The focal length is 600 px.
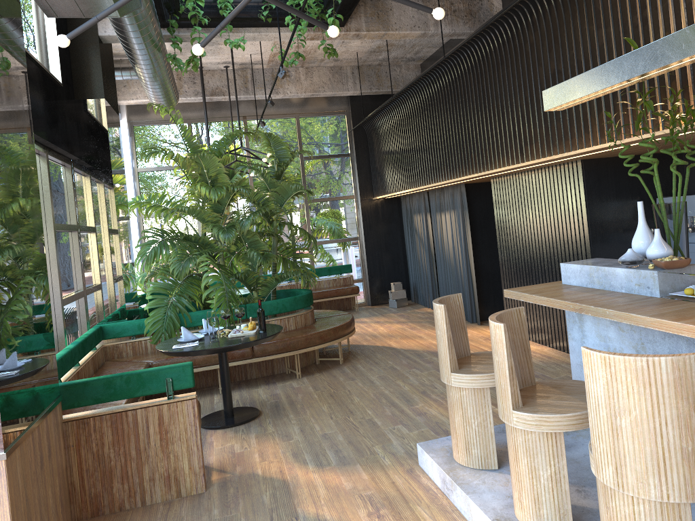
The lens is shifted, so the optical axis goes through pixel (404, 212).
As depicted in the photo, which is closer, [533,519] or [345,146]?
[533,519]

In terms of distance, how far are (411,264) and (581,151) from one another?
662cm

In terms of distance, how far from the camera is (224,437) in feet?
16.2

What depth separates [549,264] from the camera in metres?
6.66

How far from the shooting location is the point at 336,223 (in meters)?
11.6

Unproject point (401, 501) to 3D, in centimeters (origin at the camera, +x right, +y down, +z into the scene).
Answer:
(-2, 169, 352)

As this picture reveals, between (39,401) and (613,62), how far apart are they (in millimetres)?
3801

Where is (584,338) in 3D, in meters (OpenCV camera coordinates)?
(1.24, 0.88, 4.18)

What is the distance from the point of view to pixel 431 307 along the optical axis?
1036 cm

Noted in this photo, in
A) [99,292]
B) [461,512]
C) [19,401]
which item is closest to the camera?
[19,401]

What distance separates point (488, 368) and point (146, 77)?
5.29 meters

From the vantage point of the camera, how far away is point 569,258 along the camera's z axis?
20.6ft

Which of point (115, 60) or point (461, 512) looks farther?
point (115, 60)

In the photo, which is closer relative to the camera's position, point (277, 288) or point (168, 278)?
point (168, 278)

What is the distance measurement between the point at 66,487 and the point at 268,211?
3909mm

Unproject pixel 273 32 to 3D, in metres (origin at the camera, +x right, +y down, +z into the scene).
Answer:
(-1.57, -2.13, 7.15)

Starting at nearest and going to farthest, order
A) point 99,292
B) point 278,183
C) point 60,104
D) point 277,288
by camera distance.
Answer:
point 60,104 → point 99,292 → point 278,183 → point 277,288

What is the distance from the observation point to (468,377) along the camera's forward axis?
347cm

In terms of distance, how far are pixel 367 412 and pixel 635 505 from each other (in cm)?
343

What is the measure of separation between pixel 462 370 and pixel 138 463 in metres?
2.15

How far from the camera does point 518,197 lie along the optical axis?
23.5 feet

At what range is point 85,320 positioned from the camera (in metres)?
6.38

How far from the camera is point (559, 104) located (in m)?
4.19
